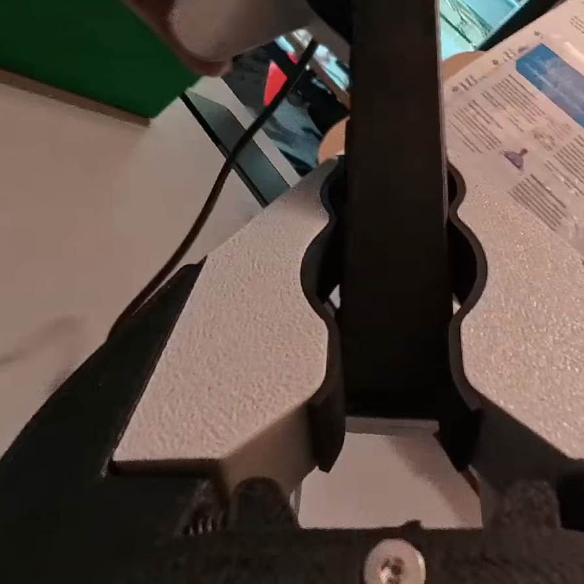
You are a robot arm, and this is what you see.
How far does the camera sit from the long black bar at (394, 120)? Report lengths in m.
The depth is 0.109 metres.

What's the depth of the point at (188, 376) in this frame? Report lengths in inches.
I'd estimate 3.1 inches.

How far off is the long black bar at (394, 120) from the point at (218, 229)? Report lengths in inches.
About 15.2 inches apart.

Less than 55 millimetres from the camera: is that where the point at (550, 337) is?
nope

